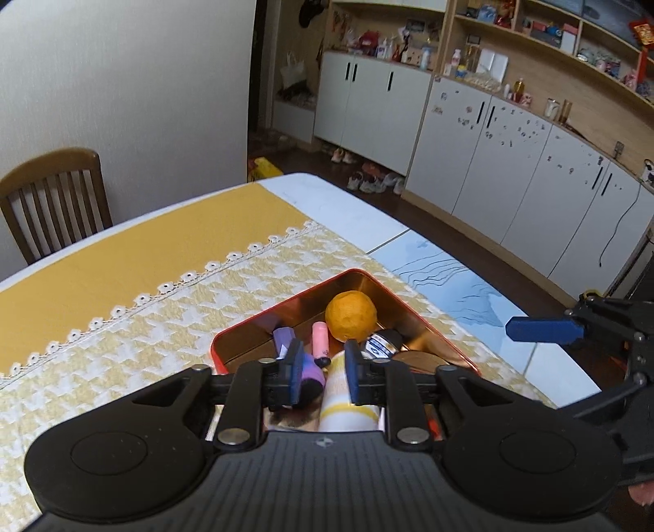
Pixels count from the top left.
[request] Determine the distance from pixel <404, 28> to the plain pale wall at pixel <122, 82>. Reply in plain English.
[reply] roughly 84.1 inches
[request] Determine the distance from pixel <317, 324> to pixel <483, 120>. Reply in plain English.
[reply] roughly 72.0 inches
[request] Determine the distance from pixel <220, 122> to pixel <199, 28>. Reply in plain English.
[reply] roughly 17.0 inches
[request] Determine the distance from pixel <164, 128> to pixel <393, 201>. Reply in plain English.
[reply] roughly 64.6 inches
